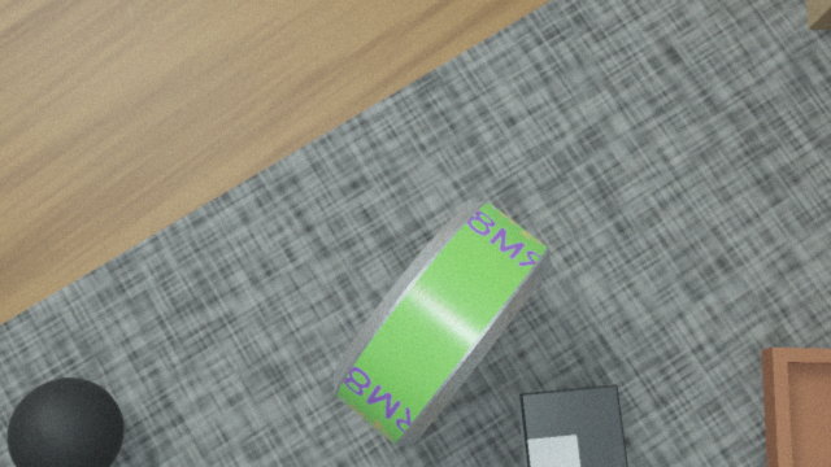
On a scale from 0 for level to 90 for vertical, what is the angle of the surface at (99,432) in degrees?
54

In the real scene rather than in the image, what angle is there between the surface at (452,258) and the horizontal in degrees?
17

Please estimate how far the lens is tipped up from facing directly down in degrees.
11

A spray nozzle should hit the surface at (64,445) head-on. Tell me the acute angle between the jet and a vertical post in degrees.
22

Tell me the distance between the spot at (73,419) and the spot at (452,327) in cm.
14.1

